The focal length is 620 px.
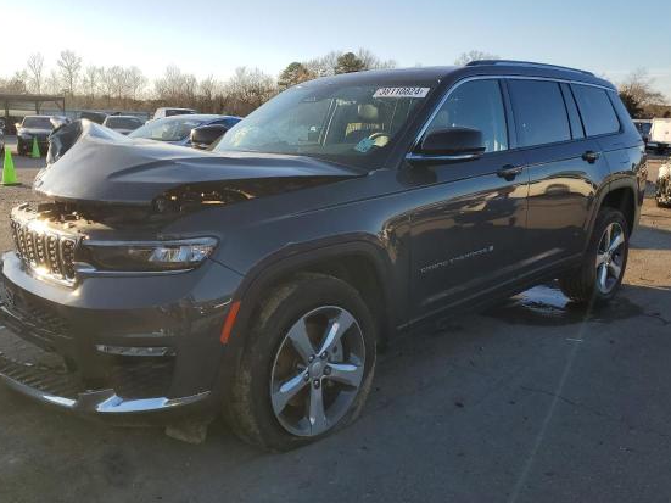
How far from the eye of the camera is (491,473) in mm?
2921

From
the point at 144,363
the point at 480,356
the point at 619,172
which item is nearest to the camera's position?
the point at 144,363

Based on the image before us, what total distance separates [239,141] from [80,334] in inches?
79.2

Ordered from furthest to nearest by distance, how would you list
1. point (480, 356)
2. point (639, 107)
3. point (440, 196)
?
point (639, 107) > point (480, 356) > point (440, 196)

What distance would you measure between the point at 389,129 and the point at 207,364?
1756 mm

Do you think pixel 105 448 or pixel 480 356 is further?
pixel 480 356

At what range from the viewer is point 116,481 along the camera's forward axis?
2.72 metres

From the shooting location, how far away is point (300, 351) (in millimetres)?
2934

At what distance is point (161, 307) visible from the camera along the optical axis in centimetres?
245

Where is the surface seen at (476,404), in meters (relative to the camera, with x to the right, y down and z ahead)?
(0.82, 0.89, 3.62)

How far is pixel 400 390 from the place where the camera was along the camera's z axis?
3769mm

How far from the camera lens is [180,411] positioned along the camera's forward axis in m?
2.56

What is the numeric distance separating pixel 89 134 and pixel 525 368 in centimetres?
309

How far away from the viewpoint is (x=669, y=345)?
15.5ft

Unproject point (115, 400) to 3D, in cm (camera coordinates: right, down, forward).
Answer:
(-90, 61, 252)

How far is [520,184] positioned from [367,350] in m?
1.73

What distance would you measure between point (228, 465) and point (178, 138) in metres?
10.2

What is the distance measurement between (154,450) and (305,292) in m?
1.07

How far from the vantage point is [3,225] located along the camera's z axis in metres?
8.68

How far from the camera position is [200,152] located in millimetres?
3030

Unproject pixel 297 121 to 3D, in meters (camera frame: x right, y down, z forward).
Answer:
(-0.25, -0.87, 4.12)

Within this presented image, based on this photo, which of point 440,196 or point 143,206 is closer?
point 143,206

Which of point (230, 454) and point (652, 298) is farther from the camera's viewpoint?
point (652, 298)
